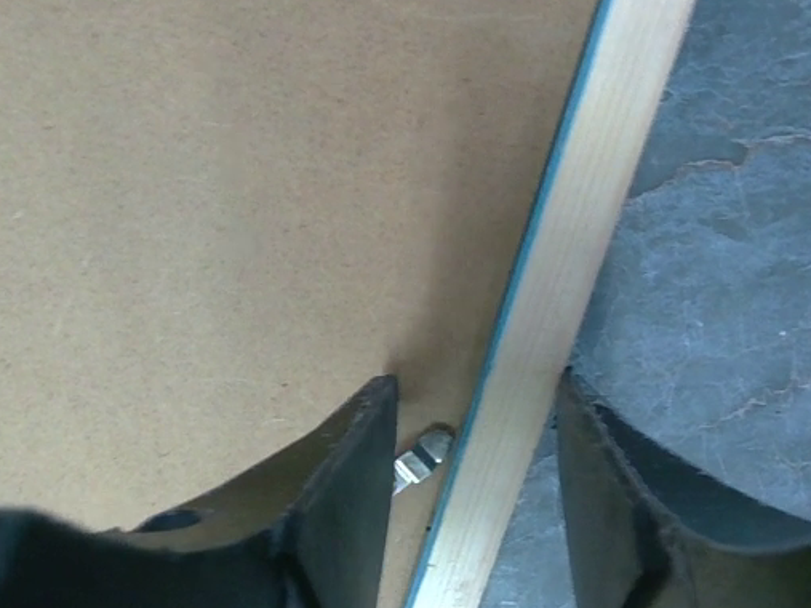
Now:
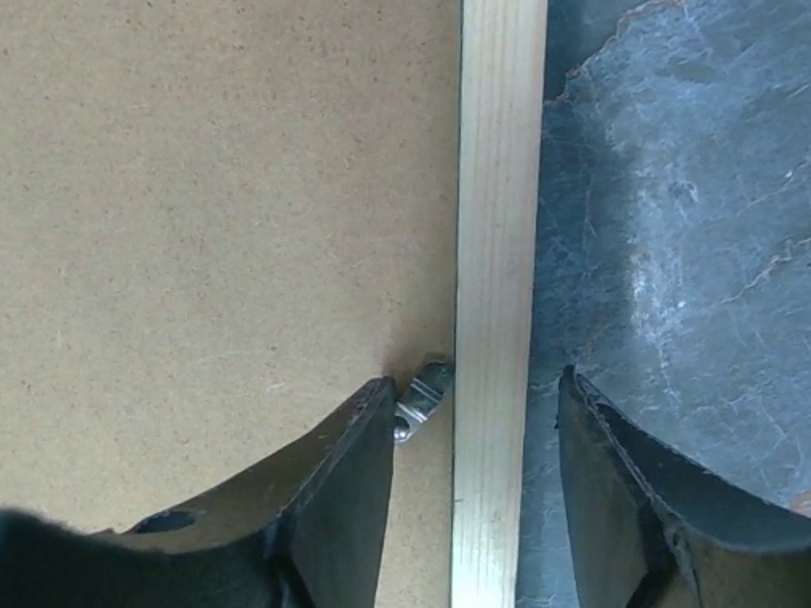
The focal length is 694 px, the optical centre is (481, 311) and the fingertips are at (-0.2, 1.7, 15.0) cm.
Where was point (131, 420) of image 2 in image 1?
[112, 422]
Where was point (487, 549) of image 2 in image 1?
out of view
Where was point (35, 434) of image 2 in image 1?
out of view
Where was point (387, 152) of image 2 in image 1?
[450, 233]
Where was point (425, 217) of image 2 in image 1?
[468, 298]
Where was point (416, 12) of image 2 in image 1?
[515, 116]
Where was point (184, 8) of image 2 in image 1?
[296, 49]
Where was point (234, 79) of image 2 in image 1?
[324, 126]
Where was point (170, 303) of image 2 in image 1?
[191, 318]
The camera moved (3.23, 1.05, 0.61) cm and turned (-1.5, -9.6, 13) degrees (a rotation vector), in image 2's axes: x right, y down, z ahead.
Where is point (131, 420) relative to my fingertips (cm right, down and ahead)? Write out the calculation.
In image 1: (112, 422)
Lens distortion: small
Corrected for the turn = (112, 422) rotated by (1.5, 9.6, -13) degrees = (280, 459)
Parallax in x = 280 − 131 = 149 px
Pixels from centre = 280 − 481 = -201 px
Depth = (focal length × move right − pixels from centre × move ahead) ÷ parallax = (694 × 3.23 − (-201) × 0.61) ÷ 149 = (2241.62 − (-122.61)) ÷ 149 = 2364.23 ÷ 149 = 15.9 cm
Right of the camera = (x − centre x) × depth ÷ focal length = (131 − 481) × 15.9 ÷ 694 = -8.0 cm
Down from the camera = (y − centre y) × depth ÷ focal length = (420 − 311) × 15.9 ÷ 694 = 2.5 cm
From the fingertips = (right, down, depth) − fingertips = (-8.0, 2.5, 15.9) − (-0.2, 1.7, 15.0) = (-7.8, 0.8, 0.9) cm
Between the fingers? no
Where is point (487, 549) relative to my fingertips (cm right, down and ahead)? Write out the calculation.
In image 1: out of view, so can't triangulate
Depth ≈ 16.3 cm
Right of the camera = (x − centre x) × depth ÷ focal length = (487 − 481) × 16.3 ÷ 694 = 0.1 cm
Down from the camera = (y − centre y) × depth ÷ focal length = (549 − 311) × 16.3 ÷ 694 = 5.6 cm
From the fingertips = (right, down, depth) − fingertips = (0.1, 5.6, 16.3) − (-0.2, 1.7, 15.0) = (0.3, 3.9, 1.3) cm
Between the fingers? no
